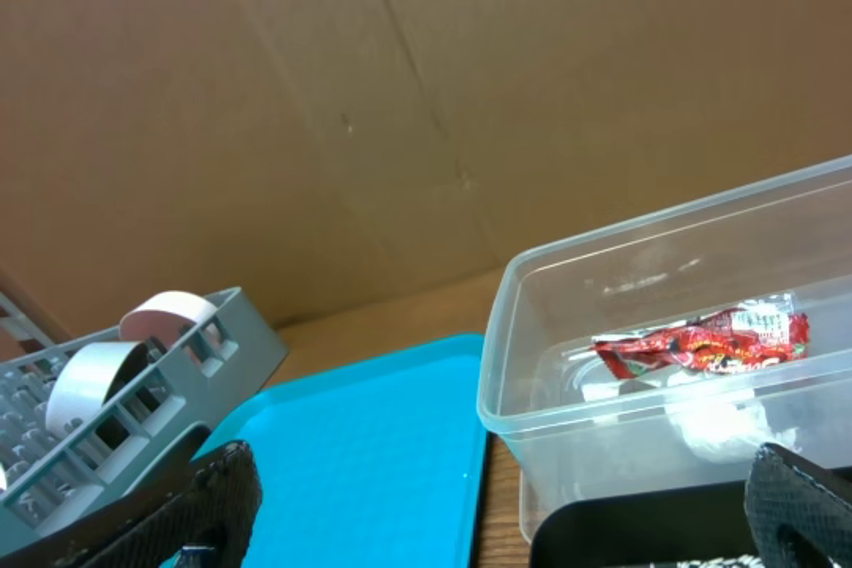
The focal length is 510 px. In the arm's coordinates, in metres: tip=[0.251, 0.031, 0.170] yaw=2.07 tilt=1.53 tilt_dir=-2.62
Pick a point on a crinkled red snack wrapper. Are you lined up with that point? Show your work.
Crinkled red snack wrapper: pixel (751, 336)
Spot straight below the gripper: below the image
Gap right in the image ~ 0.109 m
Gap up in the image ~ 0.198 m
Image right, in the arm's axes = (cos(yaw), sin(yaw)) = (cos(2.07), sin(2.07)) = (-0.479, 0.878)
Image up, in the arm's axes = (-sin(yaw), cos(yaw)) = (-0.878, -0.479)
Move = gap right * image right + gap up * image up = 0.109 * (-0.479, 0.878) + 0.198 * (-0.878, -0.479) = (-0.226, 0.001) m
Goal = tip + move = (0.251, 0.031) + (-0.226, 0.001) = (0.025, 0.032) m
Distance to move = sqrt((-0.226)**2 + 0.001**2) = 0.226 m
Lined up (within 0.02 m)? 0.226 >= 0.02, so no
